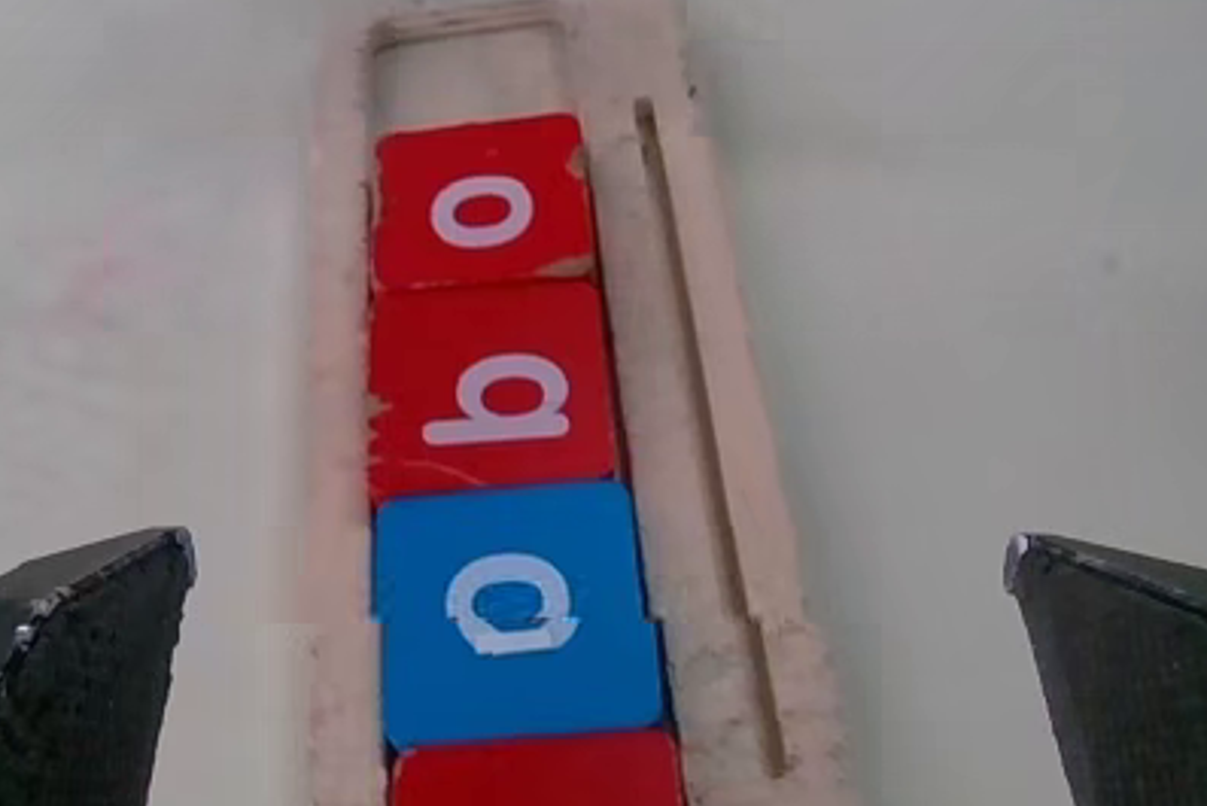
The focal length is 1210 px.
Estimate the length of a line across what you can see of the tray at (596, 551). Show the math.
Physical size ≈ 6.1 cm
Opposite edges: (304, 575), (795, 535)
Size in the image = √((795 − 304)² + (575 − 535)²) = 493 px
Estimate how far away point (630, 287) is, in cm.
17.1
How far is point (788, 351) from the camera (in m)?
0.167
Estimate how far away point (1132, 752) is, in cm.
8.4
